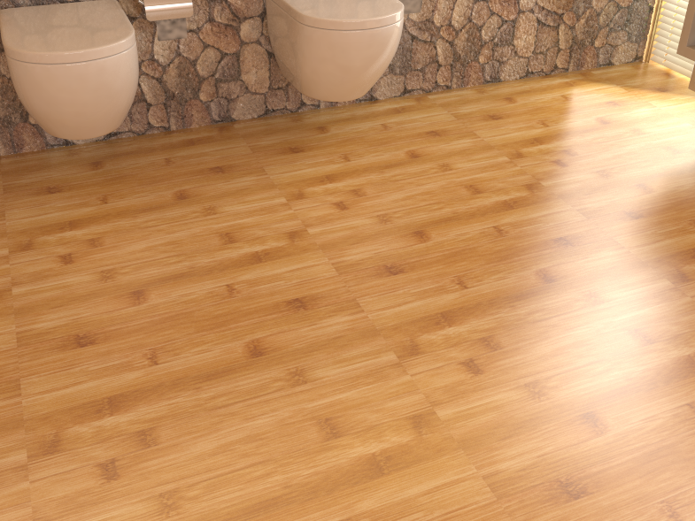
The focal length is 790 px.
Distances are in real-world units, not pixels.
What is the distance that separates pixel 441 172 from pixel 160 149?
101cm

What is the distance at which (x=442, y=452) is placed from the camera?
163cm

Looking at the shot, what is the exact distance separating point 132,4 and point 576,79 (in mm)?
1925

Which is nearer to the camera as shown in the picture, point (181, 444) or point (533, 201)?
point (181, 444)

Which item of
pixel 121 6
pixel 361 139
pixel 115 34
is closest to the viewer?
pixel 115 34

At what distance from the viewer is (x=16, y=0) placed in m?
2.51

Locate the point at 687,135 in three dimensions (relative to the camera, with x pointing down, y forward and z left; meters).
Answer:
(-0.47, 2.97, -1.29)

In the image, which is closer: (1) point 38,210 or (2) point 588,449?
(2) point 588,449

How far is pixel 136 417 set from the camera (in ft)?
5.60

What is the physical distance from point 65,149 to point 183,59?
0.53 m

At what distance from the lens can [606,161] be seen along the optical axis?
9.10ft

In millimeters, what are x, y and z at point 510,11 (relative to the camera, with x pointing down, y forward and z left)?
(-1028, 3227, -673)

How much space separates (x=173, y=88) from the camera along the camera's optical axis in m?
2.85

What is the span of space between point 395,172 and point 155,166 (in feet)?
2.71

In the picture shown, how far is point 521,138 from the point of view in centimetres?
293

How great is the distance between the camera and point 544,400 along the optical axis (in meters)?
1.76

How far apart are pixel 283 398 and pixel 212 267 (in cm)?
57

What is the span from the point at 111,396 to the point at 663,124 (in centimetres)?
234

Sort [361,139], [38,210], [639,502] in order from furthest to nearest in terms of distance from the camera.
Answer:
1. [361,139]
2. [38,210]
3. [639,502]

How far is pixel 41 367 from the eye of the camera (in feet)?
6.05

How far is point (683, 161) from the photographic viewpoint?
2.78m

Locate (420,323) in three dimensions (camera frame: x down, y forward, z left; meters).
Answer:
(0.16, 1.99, -0.18)

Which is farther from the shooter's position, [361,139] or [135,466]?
[361,139]
